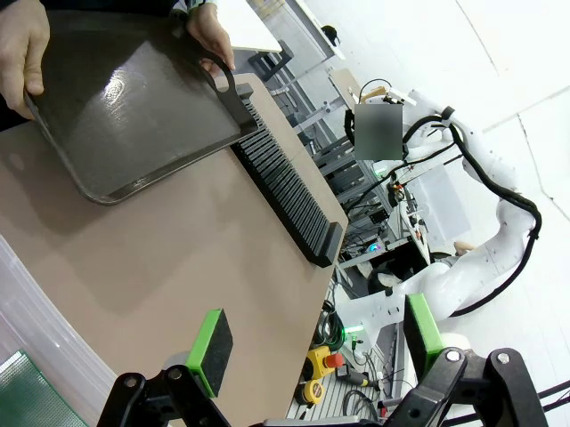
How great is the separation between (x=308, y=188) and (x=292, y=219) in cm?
20.0

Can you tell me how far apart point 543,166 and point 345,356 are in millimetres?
4239

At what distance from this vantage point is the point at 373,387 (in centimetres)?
104.5

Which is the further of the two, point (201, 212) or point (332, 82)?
point (332, 82)

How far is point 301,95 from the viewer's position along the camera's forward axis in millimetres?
3830

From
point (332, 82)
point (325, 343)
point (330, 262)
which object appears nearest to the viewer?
point (330, 262)

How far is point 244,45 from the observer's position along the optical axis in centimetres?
107.3

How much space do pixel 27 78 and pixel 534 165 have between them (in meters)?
4.838

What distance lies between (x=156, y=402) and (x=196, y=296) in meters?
0.379

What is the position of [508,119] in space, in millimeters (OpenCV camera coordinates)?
(2835, -1254, 3289)

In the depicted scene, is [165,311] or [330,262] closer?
[165,311]

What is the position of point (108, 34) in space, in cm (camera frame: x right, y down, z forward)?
(-26.5, -27.6, 37.8)

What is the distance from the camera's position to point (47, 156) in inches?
12.96

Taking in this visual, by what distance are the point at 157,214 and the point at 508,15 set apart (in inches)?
172.50

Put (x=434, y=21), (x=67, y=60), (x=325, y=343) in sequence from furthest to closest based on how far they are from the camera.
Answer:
(x=434, y=21) > (x=325, y=343) > (x=67, y=60)

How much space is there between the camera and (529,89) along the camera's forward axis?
9.831ft

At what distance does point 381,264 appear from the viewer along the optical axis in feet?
11.046

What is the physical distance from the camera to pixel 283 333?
0.581 meters

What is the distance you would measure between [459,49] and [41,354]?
14.091ft

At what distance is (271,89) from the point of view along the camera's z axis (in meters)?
3.573

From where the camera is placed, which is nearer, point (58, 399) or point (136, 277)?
point (58, 399)

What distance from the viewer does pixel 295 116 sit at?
10.762 ft

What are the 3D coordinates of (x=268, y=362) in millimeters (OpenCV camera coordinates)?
(-28, 247, 516)
